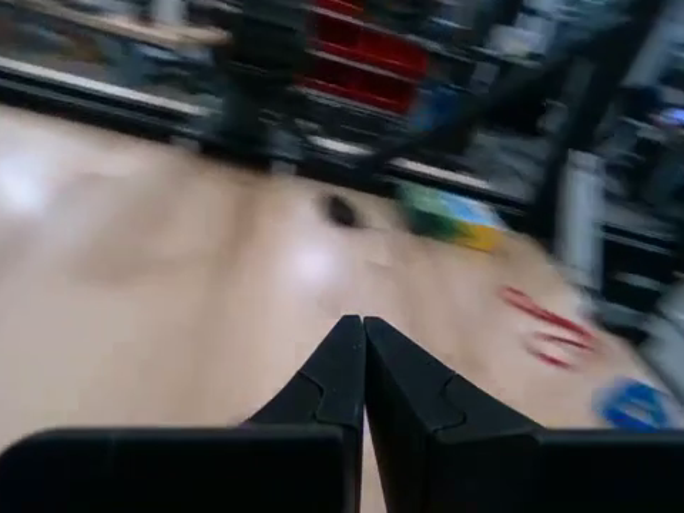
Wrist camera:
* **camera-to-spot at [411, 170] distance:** 60 centimeters
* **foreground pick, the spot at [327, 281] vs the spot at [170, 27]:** the spot at [327, 281]
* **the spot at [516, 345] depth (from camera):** 34 centimeters
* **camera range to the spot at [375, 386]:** 9 centimeters
